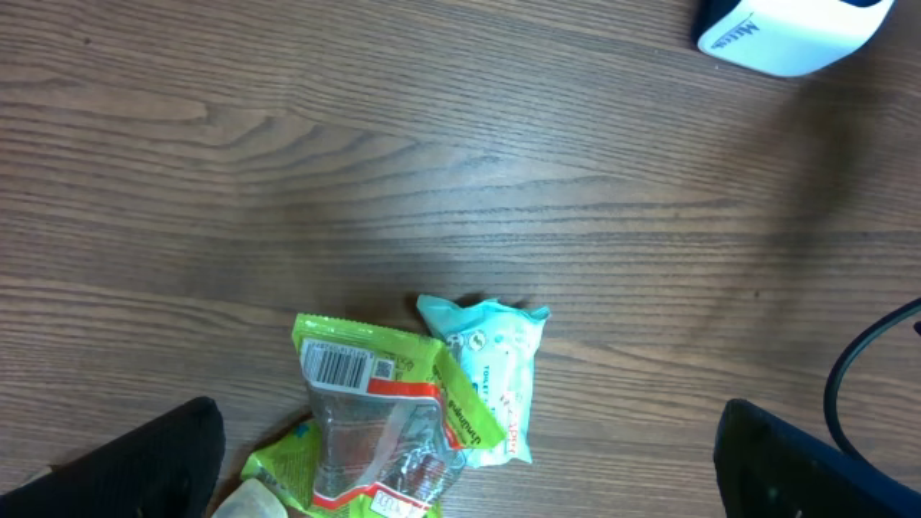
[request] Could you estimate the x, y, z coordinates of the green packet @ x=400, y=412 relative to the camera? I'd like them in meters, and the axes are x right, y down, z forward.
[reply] (-0.035, 0.085, 0.262)
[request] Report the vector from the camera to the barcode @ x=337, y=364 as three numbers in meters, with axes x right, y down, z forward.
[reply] (-0.066, 0.055, 0.245)
